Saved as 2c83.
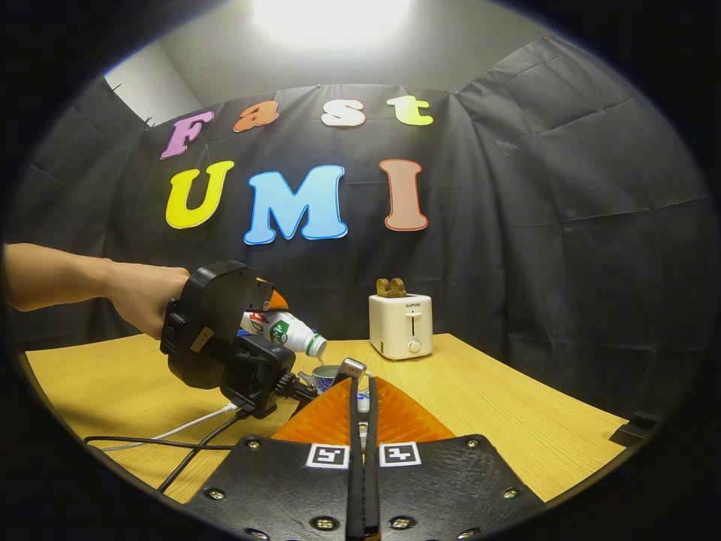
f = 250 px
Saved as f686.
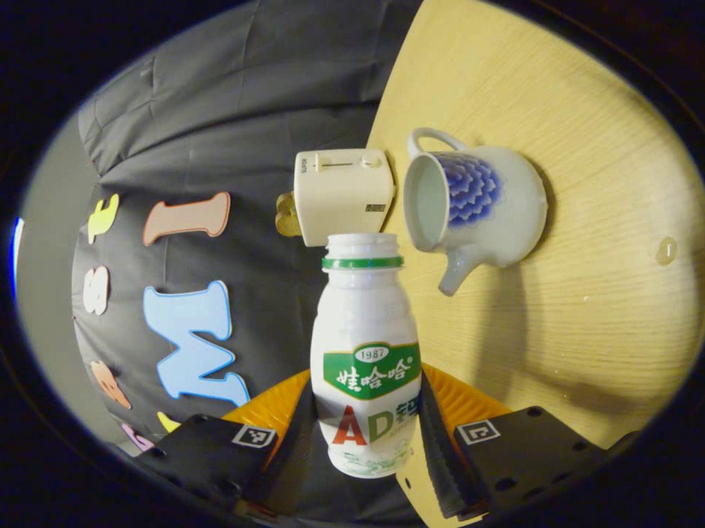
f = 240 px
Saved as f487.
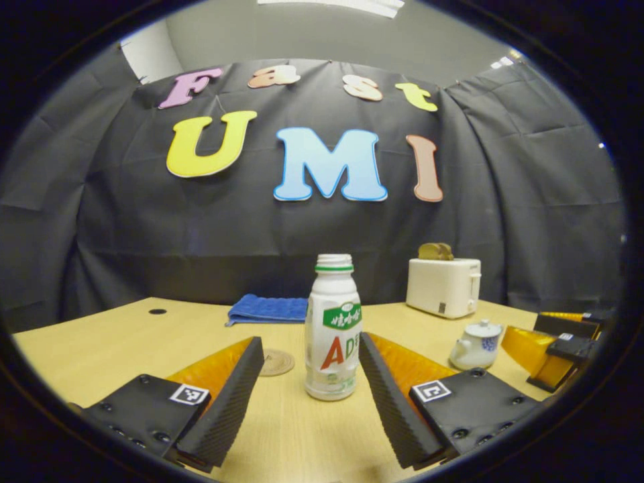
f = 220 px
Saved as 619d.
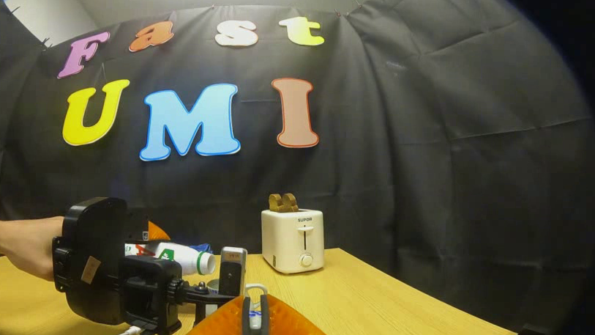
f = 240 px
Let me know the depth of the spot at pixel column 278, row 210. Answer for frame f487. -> 0.655m
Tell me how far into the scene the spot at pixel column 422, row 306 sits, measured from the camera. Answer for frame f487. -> 0.583m
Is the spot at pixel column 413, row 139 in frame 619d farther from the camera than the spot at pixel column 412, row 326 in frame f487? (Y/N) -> Y
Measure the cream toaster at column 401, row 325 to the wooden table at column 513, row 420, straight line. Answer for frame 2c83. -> 0.348m
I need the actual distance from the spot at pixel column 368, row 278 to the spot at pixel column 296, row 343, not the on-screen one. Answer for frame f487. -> 0.381m
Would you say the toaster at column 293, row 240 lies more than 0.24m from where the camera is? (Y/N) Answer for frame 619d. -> Y
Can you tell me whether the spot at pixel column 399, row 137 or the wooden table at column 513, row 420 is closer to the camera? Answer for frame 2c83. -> The wooden table at column 513, row 420
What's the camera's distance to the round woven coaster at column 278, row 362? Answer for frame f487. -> 0.310m
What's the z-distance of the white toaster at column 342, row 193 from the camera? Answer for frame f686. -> 0.358m
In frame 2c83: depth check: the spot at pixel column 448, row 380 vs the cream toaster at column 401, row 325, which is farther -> The cream toaster at column 401, row 325
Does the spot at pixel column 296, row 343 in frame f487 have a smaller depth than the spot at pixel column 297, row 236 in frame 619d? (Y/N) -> Y
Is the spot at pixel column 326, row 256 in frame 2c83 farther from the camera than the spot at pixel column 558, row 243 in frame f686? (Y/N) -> Y
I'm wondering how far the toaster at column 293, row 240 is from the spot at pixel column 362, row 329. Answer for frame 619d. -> 0.301m
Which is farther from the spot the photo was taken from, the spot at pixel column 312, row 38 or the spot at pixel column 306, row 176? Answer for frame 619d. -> The spot at pixel column 312, row 38
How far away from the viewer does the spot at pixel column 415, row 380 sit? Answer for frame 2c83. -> 0.388m
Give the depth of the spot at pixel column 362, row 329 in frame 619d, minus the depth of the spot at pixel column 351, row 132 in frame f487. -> -0.486m
